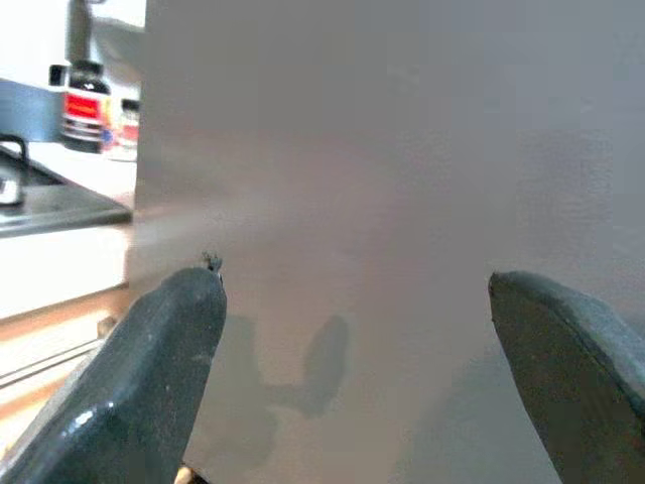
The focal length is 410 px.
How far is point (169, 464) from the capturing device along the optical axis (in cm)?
6.9

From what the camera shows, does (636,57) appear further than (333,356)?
No

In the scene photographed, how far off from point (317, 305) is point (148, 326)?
215 millimetres

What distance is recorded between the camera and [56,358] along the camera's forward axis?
0.38 metres

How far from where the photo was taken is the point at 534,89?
18.9 centimetres

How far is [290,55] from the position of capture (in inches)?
9.66

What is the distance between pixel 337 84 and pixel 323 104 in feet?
0.05

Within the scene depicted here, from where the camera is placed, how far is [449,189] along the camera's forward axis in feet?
0.71

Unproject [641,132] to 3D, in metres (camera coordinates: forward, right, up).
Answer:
(0.175, 0.138, 0.048)

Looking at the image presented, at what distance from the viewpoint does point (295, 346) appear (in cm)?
29.7

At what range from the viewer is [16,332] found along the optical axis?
34.4 centimetres

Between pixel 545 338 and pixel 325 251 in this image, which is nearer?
pixel 545 338

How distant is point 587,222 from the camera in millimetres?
191

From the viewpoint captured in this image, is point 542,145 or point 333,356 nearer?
point 542,145

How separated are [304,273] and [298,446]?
0.475 ft

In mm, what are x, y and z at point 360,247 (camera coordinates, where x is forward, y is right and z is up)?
(252, 23, -3)

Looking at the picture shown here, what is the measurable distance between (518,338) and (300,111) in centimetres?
19.9

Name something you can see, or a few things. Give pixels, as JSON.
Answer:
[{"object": "grey door", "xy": [403, 202]}]
